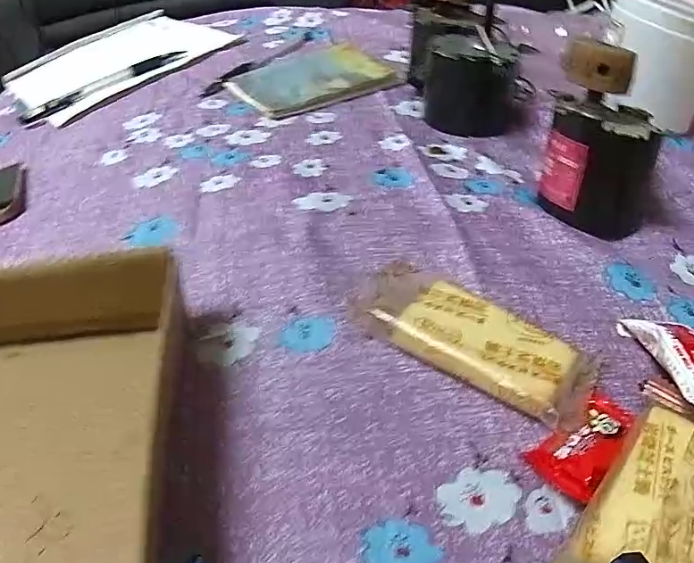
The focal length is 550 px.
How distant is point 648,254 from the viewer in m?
0.249

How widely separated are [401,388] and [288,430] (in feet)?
0.142

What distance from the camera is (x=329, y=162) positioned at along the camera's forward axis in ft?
1.009

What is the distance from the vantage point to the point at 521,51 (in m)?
0.316

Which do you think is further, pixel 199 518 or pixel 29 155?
pixel 29 155

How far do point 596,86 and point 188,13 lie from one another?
4.099 ft

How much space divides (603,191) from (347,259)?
4.94 inches

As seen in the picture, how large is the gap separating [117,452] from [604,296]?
21.0cm

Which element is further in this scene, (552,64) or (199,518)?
(552,64)

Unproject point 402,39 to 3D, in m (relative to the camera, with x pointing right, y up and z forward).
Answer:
(0.043, 0.219, 0.457)

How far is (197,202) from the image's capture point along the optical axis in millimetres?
283

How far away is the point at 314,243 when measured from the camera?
9.86 inches

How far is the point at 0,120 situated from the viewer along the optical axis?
1.360ft

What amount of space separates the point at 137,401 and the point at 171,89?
30.7cm

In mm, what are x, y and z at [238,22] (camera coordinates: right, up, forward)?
(-116, 274, 521)

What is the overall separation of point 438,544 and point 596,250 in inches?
6.42

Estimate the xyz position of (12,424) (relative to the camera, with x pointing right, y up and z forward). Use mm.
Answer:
(-134, -48, 183)

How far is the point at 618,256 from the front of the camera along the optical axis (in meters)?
0.244

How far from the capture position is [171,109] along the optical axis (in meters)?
0.382

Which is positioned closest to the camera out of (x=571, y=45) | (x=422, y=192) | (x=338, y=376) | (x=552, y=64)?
(x=338, y=376)

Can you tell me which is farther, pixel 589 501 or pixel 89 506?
pixel 89 506

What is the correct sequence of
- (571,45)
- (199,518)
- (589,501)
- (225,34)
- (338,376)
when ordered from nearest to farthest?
1. (589,501)
2. (199,518)
3. (338,376)
4. (571,45)
5. (225,34)

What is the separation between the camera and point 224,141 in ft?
1.102
